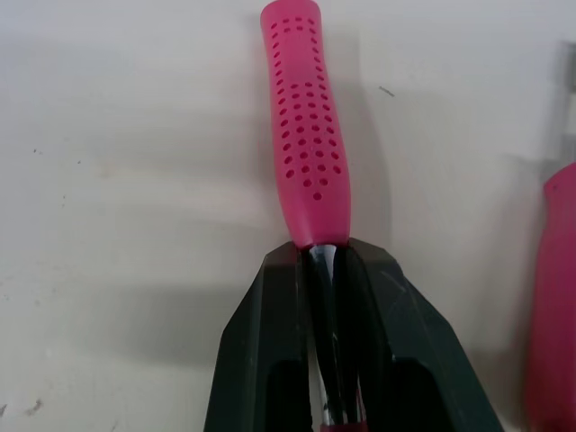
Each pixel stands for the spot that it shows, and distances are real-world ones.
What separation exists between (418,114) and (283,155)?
0.199 feet

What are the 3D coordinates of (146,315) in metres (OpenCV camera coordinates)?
(-0.037, 0.025, 0.092)

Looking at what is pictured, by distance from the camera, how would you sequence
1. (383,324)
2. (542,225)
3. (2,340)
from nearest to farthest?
1. (383,324)
2. (2,340)
3. (542,225)

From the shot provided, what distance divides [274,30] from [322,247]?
8.1 centimetres

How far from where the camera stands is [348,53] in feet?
0.460

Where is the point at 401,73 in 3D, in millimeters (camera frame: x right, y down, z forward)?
(45, -58, 138)

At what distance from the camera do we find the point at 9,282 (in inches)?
3.66

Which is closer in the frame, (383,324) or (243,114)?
(383,324)

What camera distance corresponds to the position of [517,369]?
3.57 inches

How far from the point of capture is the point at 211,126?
0.386 ft

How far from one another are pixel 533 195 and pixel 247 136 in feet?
0.317

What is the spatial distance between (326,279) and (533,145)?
0.099m

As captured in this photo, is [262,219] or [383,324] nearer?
[383,324]

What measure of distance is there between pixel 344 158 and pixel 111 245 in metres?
0.070

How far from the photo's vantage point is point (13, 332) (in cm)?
8.8

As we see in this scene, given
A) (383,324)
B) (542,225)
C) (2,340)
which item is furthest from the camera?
(542,225)

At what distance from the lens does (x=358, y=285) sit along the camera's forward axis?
0.243 feet

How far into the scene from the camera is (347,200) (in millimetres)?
94

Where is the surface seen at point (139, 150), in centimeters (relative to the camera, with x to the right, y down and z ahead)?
(-4.8, -2.2, 11.2)

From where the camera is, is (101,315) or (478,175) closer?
(101,315)

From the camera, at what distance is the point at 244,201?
106mm

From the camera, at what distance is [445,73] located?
141 mm
